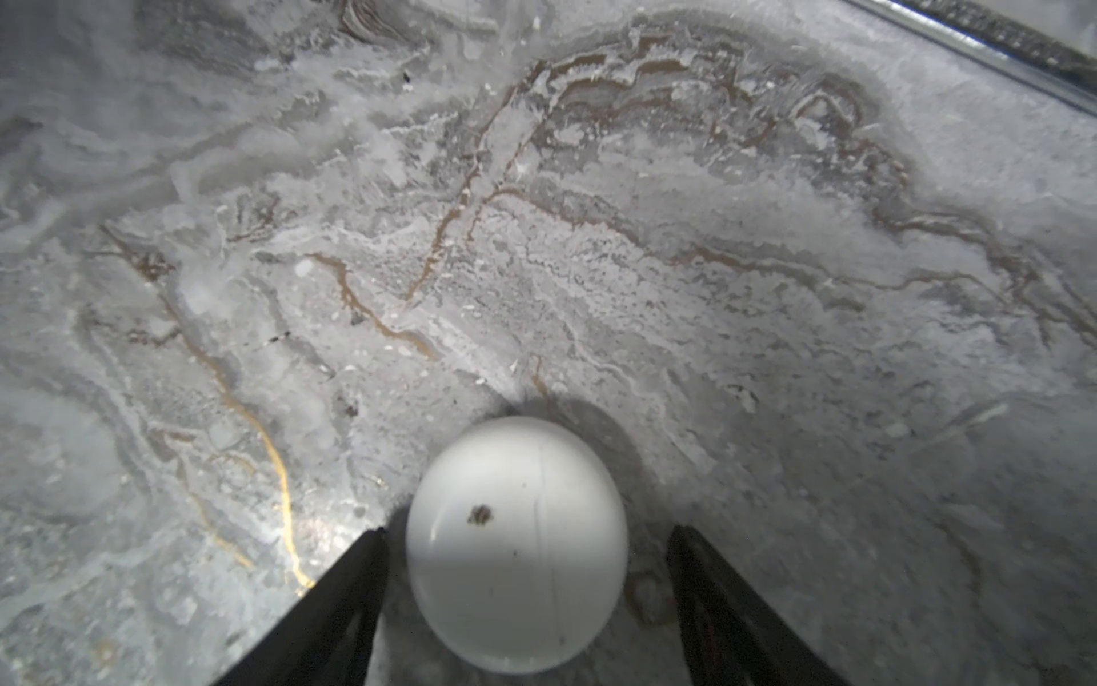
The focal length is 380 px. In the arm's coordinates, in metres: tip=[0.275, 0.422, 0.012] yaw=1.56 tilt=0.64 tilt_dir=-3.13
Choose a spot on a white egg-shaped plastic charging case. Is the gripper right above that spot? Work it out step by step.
White egg-shaped plastic charging case: at (515, 547)
Where the gripper would land: (524, 552)
Error right in the picture ≈ -0.002 m
Error up in the picture ≈ 0.006 m
Picture right, in the arm's axes = (cos(yaw), sin(yaw)) = (cos(1.56), sin(1.56)) = (0.011, 1.000)
Picture up, in the arm's axes = (-sin(yaw), cos(yaw)) = (-1.000, 0.011)
Move = error right · picture right + error up · picture up = -0.002 · (0.011, 1.000) + 0.006 · (-1.000, 0.011) = (-0.006, -0.002) m
Target = tip + move = (0.275, 0.422) + (-0.006, -0.002) = (0.269, 0.420) m
Distance to move = √((-0.006)² + (-0.002)²) = 0.006 m
Lined up (within 0.02 m)? 0.006 < 0.02, so yes
